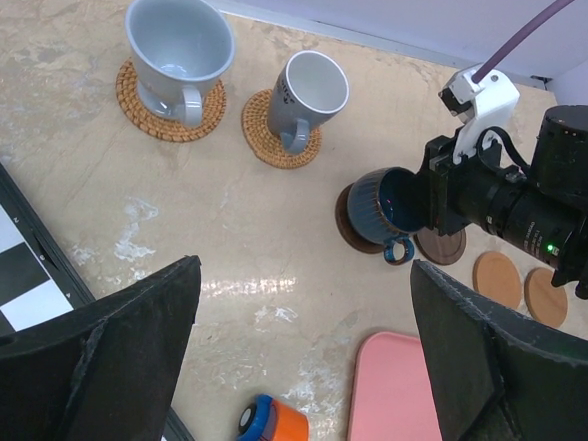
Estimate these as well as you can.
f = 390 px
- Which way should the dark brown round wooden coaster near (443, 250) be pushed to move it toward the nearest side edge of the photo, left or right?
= right
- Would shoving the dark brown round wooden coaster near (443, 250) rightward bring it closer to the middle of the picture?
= no
